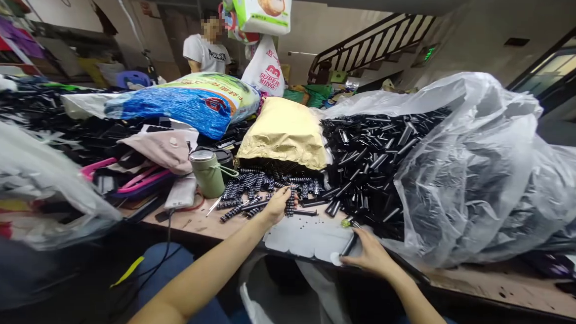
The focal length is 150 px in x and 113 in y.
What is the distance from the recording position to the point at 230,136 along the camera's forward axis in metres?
0.760

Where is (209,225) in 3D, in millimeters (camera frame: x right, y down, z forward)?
(-226, 242, 474)

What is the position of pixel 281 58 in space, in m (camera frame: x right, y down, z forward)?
(-0.160, -3.379, 3.548)

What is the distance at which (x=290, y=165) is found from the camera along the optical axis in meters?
0.646

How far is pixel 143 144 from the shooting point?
428 millimetres

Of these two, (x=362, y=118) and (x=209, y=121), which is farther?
(x=362, y=118)

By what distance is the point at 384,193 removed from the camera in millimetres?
517

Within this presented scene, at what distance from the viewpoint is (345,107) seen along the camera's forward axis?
100.1 centimetres

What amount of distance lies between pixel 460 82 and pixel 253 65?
3.665 ft

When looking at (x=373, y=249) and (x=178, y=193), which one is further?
(x=178, y=193)

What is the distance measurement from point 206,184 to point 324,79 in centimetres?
330.3

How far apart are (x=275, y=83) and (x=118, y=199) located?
121.0 cm

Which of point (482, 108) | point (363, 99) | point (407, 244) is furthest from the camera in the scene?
point (363, 99)

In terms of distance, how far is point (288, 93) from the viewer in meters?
2.302

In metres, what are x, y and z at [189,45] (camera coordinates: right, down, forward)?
(-0.808, -1.270, 1.201)

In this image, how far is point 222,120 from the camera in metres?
0.674

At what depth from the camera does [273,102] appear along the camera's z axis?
86.4 centimetres

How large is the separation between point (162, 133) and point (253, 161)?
0.334m

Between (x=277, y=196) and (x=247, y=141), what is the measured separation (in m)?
0.332

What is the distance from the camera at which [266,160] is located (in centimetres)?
70.3

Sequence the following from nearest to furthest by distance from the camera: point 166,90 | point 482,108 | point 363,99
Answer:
point 482,108
point 166,90
point 363,99

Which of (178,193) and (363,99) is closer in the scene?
(178,193)

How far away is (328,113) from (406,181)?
73.8 centimetres
